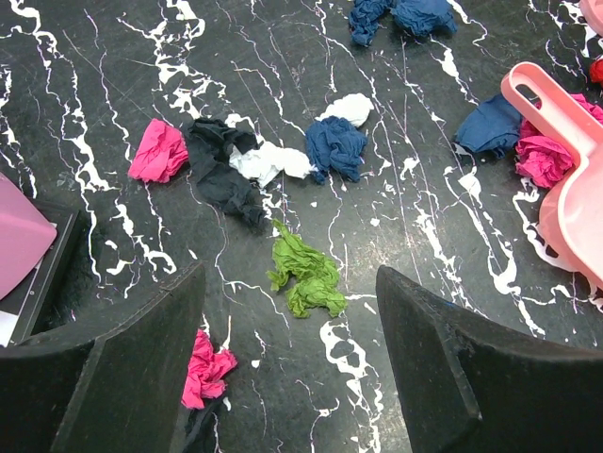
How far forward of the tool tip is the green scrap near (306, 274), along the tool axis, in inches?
2.6

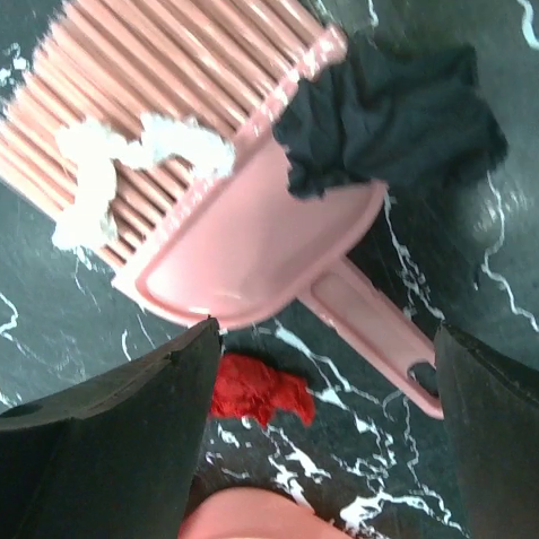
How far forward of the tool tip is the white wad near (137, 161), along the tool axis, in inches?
1.2

